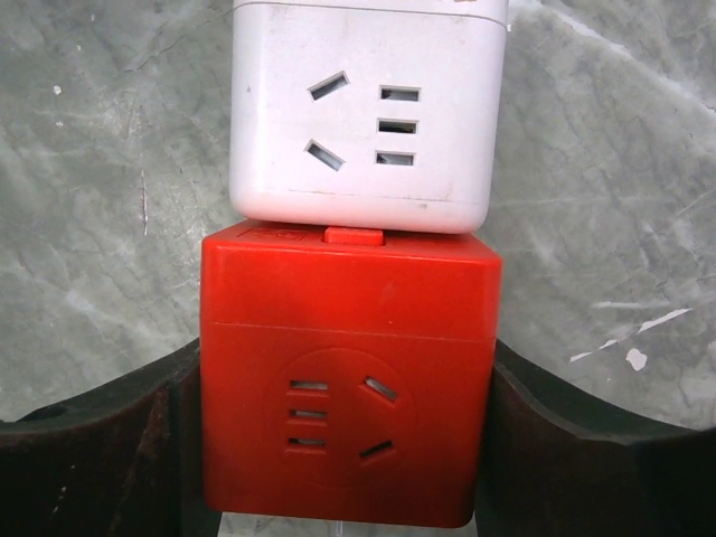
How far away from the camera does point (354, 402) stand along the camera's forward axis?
95 mm

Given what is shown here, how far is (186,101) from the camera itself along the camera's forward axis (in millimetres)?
158

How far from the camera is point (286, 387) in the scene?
0.10 metres

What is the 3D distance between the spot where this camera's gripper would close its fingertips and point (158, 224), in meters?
0.07

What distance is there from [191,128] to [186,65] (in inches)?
0.79

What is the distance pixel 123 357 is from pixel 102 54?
0.10 metres

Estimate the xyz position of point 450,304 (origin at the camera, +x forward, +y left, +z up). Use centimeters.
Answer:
(9.1, -1.7, -0.7)

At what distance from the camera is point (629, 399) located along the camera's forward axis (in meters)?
0.16

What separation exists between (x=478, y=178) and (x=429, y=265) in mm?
21

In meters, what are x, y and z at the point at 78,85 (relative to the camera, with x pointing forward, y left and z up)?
(0.160, 0.091, 0.060)

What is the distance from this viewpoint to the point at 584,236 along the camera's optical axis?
15.4 cm

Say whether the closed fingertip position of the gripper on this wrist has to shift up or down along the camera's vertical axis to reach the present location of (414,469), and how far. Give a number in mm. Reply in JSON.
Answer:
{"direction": "down", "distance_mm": 22}

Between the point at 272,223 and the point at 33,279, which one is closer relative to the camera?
the point at 272,223

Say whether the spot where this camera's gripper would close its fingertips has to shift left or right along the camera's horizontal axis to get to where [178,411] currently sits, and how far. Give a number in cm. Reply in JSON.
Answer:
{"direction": "left", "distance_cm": 3.2}

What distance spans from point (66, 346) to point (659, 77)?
21.3cm

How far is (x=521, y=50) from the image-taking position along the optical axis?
0.497 feet

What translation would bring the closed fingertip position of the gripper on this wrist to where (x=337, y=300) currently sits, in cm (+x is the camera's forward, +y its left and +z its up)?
(-5.8, 0.2, 1.2)

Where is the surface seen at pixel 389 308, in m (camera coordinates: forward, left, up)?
(0.092, -0.006, -0.007)

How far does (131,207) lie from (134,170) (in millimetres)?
12

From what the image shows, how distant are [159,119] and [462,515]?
14.5cm

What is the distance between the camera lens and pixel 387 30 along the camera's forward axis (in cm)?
9.2

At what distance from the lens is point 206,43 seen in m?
0.16

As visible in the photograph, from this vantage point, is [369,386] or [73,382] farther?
[73,382]

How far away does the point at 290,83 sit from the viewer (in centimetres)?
9.4
